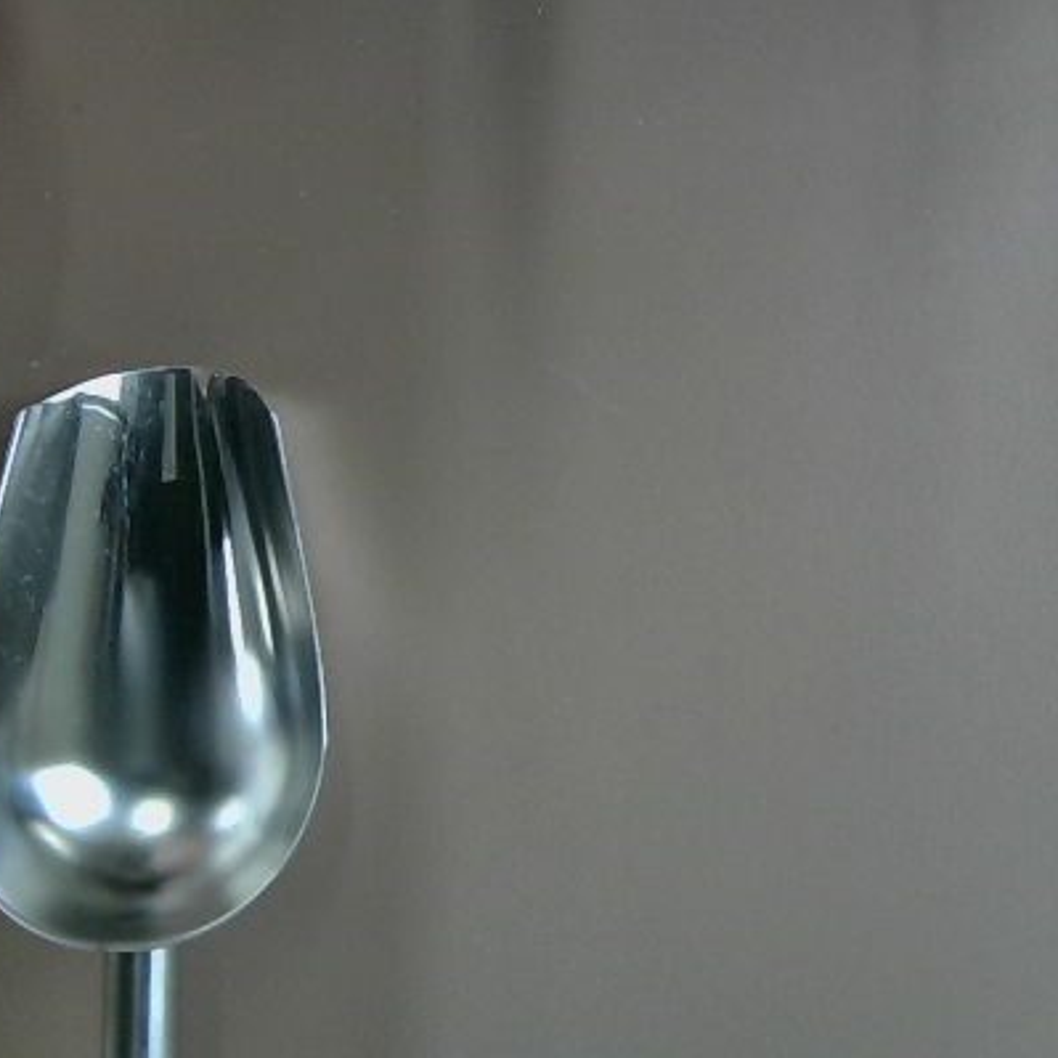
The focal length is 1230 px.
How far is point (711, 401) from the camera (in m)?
0.347
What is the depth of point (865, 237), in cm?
34.5
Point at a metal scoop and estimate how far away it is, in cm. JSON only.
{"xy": [133, 733], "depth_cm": 32.4}
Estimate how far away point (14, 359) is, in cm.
34.5
